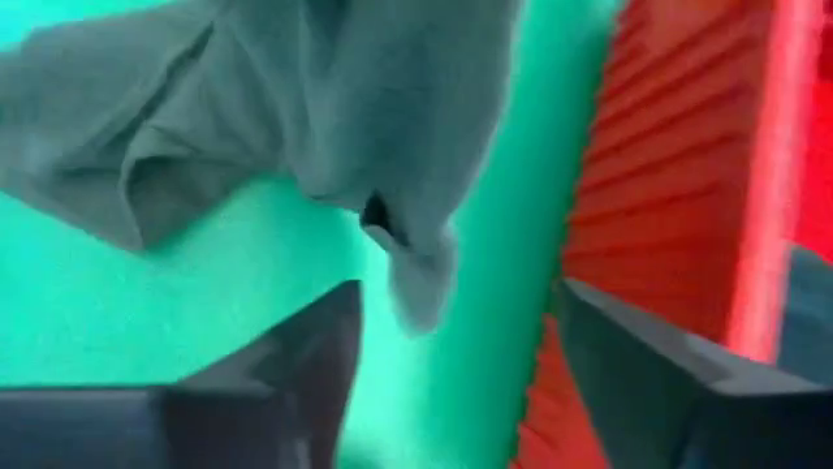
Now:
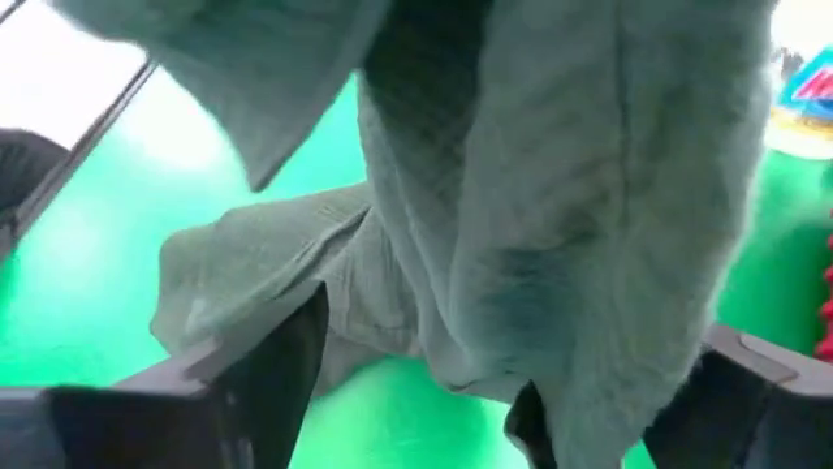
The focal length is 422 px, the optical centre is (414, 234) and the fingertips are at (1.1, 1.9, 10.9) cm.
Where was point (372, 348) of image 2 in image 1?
[241, 166]
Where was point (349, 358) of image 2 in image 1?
[222, 177]
